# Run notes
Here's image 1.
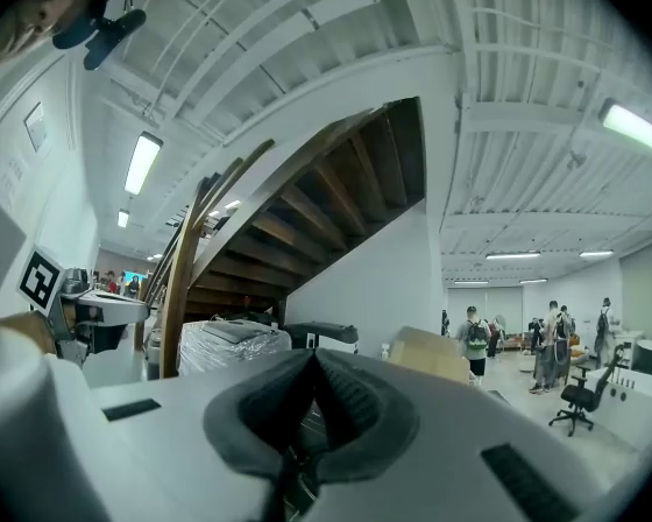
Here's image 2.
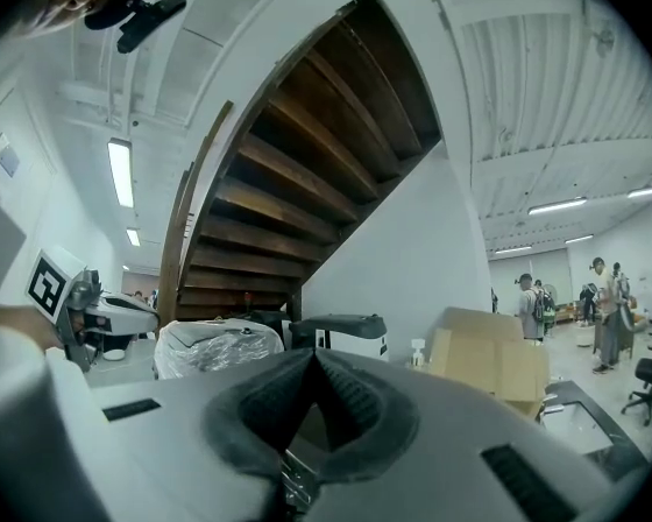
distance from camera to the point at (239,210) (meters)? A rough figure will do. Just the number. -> 1.0
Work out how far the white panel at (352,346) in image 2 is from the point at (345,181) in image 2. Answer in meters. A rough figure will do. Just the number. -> 1.1
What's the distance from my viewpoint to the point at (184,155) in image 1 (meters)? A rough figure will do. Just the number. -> 1.3
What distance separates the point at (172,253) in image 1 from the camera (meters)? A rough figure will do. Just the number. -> 1.6
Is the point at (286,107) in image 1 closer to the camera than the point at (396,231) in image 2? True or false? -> true
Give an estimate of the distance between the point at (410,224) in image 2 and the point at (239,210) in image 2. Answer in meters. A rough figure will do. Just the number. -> 1.3
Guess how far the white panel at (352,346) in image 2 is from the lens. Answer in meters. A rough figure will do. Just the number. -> 1.0
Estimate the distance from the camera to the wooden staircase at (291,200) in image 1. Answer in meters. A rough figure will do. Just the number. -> 1.1
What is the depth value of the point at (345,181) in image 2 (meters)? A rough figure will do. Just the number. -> 1.2
